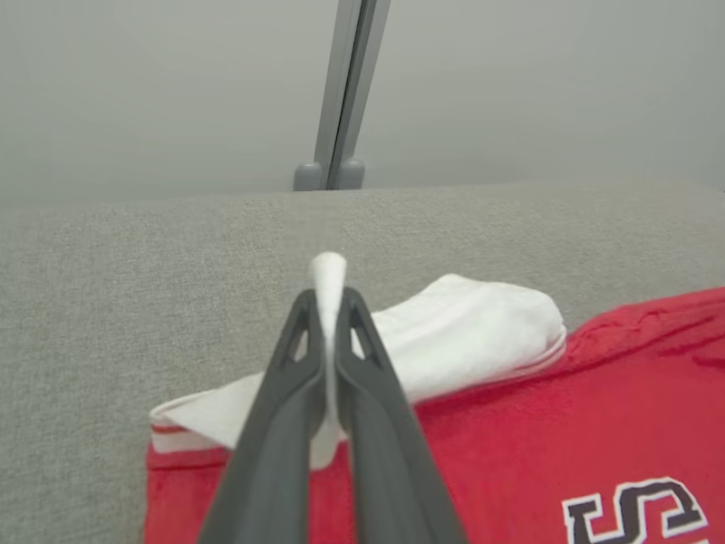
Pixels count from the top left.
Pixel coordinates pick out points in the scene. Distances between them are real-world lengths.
What is the distance between the point at (67, 157) and the point at (120, 5), measured point to point? Round it.

approx. 19 centimeters

What is the distance between the point at (177, 43) and the point at (517, 469), measured point to point? Round it.

approx. 51 centimeters

What is the distance between the point at (113, 429) and the point at (16, 374), measured point to point? Round it.

approx. 5 centimeters

How far does the camera sit from the point at (67, 157)? Round it.

approx. 50 centimeters

Give the range difference of the point at (177, 43) relative to the point at (113, 429). Round it.

approx. 30 centimeters

